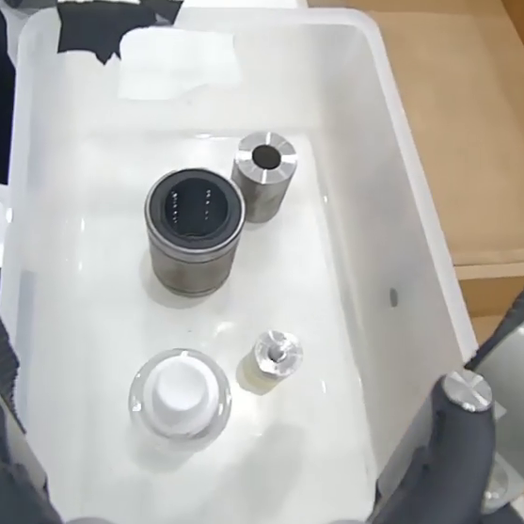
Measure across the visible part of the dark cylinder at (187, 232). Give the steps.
Real span ≈ 4.6 cm
Edge pixels: (148, 232), (241, 232)
Span in pixels = 241 − 148 = 93 px
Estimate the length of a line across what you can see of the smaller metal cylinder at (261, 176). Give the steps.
Real span ≈ 3.5 cm
Edge pixels: (233, 164), (287, 188)
Span in pixels = √((287 − 233)² + (188 − 164)²) = 59 px
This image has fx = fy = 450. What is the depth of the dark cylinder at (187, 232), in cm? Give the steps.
Distance from the camera = focal length × real span / span in pixels = 450 × 4.6 / 93 = 22.3 cm
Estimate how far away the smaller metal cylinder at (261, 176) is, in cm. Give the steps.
Distance from the camera = focal length × real span / span in pixels = 450 × 3.5 / 59 = 26.7 cm
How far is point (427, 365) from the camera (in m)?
0.21
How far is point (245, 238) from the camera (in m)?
0.30
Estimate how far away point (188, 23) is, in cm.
24.5
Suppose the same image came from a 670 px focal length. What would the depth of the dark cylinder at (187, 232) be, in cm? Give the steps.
Distance from the camera = focal length × real span / span in pixels = 670 × 4.6 / 93 = 33.1 cm
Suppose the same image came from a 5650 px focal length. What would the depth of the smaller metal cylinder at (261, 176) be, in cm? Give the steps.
Distance from the camera = focal length × real span / span in pixels = 5650 × 3.5 / 59 = 335.2 cm
